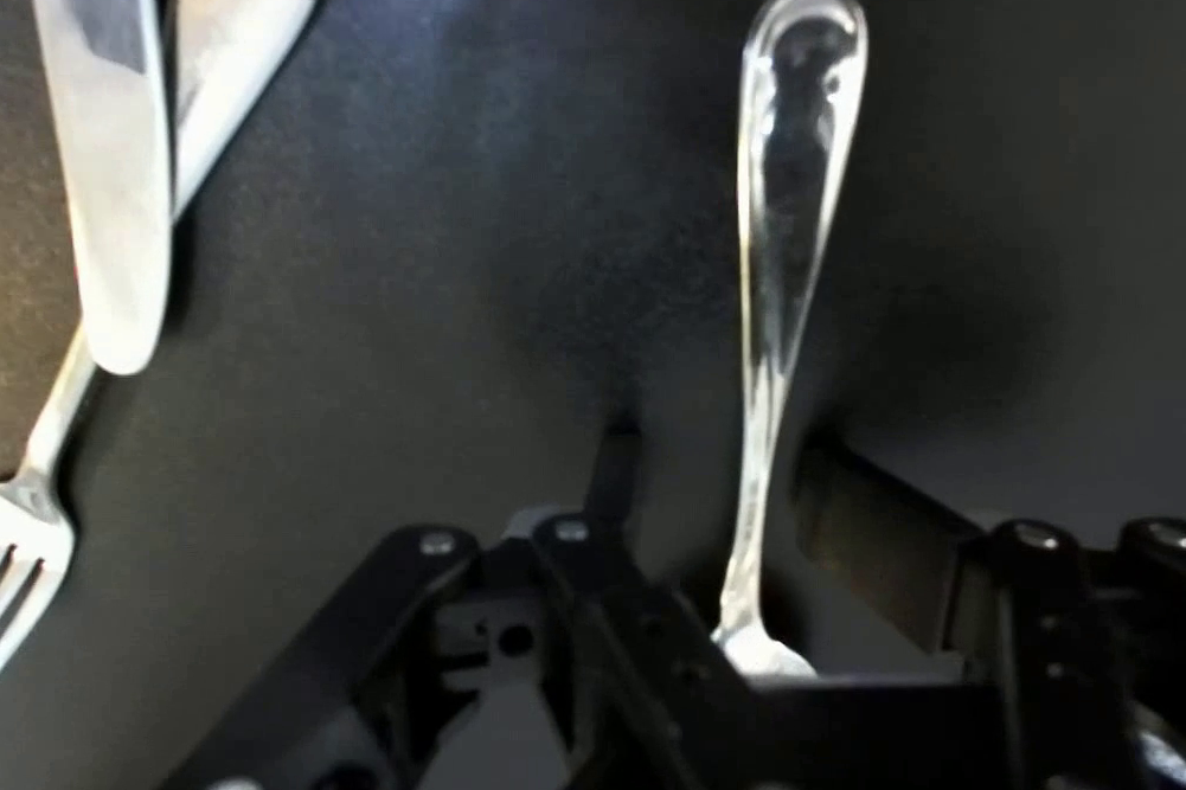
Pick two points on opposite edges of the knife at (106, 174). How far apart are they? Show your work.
Real size ≈ 1.8 cm
Edge pixels: (64, 181), (169, 164)
Size in pixels = √((169 - 64)² + (181 - 164)²) = 106 px
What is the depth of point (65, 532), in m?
0.192
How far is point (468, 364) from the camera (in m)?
0.163
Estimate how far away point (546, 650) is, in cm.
11.9
